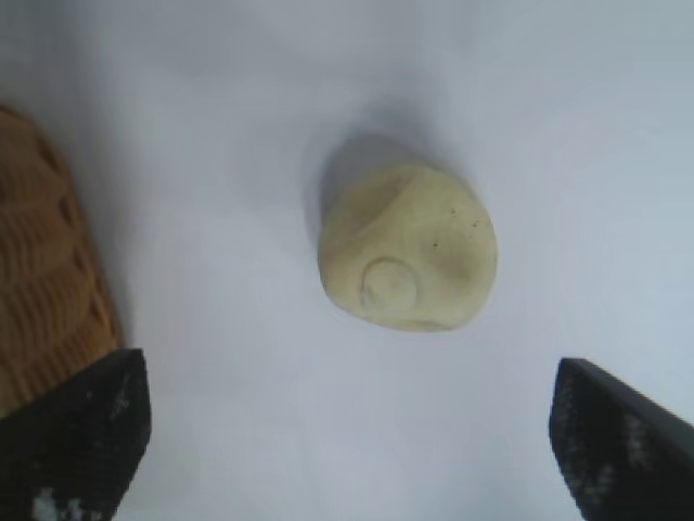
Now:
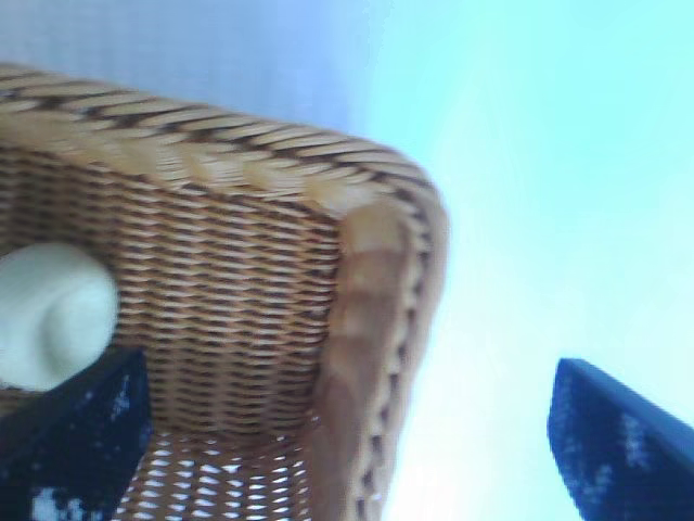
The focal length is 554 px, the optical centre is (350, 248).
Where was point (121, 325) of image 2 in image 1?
out of view
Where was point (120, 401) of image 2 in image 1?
on the gripper
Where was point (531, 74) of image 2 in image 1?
out of view
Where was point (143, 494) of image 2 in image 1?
out of view
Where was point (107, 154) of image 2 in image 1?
out of view
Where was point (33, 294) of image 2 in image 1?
out of view
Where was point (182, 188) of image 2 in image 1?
out of view
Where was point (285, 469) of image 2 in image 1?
hidden
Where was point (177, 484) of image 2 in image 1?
out of view
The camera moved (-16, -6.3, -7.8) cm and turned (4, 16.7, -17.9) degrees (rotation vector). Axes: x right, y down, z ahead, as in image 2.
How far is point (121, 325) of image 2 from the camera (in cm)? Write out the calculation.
Same point in image 1: out of view, so can't triangulate
Depth ≈ 26.8 cm
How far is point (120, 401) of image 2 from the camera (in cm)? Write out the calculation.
Same point in image 1: it moves with the camera, so can't triangulate
Depth ≈ 10.6 cm
